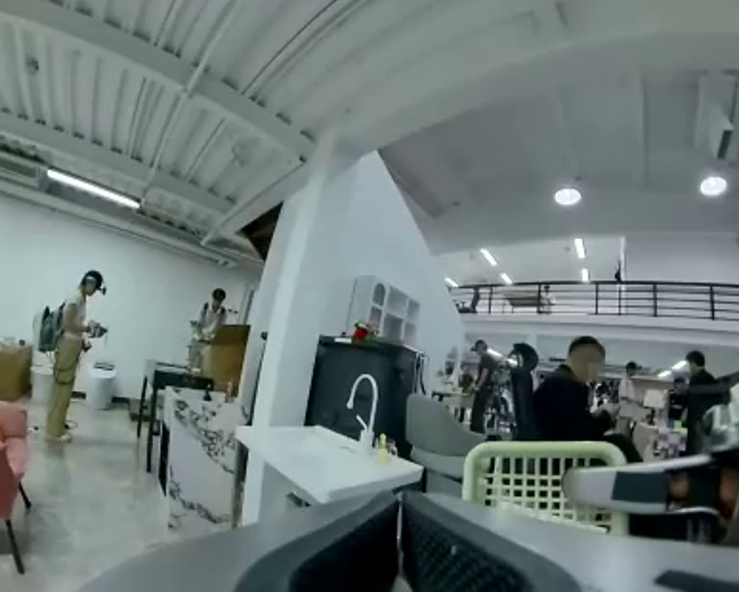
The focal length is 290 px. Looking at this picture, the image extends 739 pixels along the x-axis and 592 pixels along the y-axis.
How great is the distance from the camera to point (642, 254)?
15.931ft

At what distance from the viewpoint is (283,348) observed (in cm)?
161.6

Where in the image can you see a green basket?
(545,476)

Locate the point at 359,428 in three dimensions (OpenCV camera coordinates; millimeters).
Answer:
(-61, 719, 1454)

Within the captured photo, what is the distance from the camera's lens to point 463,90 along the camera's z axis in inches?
55.43

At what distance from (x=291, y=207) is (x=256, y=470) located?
2.291 m

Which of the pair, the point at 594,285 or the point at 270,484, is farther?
the point at 594,285

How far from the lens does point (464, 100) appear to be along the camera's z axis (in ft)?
4.800

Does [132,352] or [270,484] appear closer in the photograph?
[270,484]

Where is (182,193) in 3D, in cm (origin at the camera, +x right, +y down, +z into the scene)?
(-220.0, -126.7, 313.2)

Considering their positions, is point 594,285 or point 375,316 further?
point 594,285

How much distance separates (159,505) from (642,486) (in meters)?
2.501

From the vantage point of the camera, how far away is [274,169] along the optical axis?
2773 millimetres

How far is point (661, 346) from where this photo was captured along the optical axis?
4.064 meters

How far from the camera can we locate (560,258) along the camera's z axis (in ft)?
20.960

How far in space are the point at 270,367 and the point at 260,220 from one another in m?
2.646

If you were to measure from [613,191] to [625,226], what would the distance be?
0.849 meters

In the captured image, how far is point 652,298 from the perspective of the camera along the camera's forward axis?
4370mm
